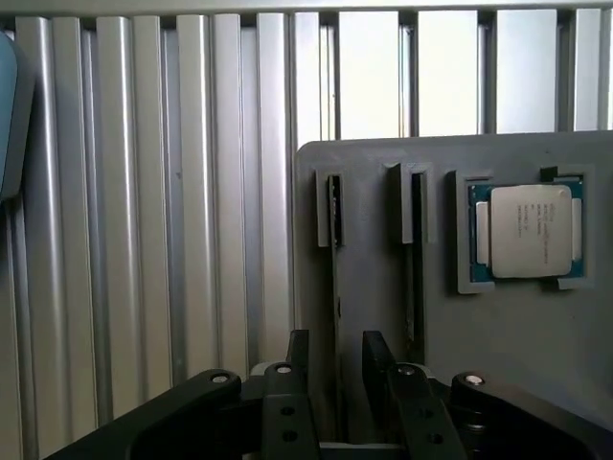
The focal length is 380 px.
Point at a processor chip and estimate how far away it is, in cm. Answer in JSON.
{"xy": [531, 216], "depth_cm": 17.0}
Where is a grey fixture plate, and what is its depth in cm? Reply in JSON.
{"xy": [537, 334], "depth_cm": 18.6}
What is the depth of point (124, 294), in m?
0.194
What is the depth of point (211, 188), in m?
0.193
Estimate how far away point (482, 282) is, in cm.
17.5
